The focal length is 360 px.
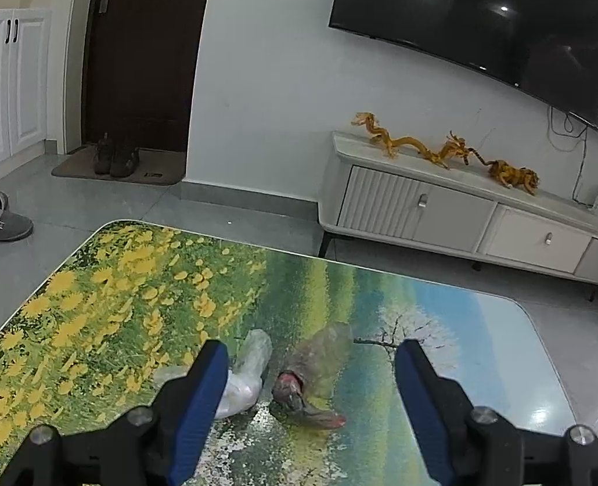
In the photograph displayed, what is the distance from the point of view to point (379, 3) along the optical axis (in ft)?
3.42

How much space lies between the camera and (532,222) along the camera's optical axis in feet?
3.96

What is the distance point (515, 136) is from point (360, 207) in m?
0.83

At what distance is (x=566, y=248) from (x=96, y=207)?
2.07 m

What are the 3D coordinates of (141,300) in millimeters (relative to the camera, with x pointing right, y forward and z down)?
(-154, 322, 55)

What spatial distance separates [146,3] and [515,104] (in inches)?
79.77

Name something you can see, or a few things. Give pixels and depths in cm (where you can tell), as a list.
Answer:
- brownish translucent wrapper (311, 372): 26.5 cm
- counter (96, 326): 28.1 cm
- clear crumpled plastic wrapper (242, 375)

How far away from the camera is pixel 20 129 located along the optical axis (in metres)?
1.50

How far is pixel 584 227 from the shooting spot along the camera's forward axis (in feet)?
3.94

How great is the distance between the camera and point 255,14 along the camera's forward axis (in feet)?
3.79

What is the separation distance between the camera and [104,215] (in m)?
1.31

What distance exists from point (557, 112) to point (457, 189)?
2.475ft

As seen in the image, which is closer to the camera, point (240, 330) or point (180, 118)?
point (240, 330)

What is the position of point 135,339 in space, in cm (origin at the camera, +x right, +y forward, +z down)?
(-14.3, 27.9, 8.3)

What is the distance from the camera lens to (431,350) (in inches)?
12.97

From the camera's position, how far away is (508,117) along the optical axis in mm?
1276

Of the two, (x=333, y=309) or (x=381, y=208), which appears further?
(x=381, y=208)

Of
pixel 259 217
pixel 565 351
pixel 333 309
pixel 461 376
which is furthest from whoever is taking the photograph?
pixel 259 217
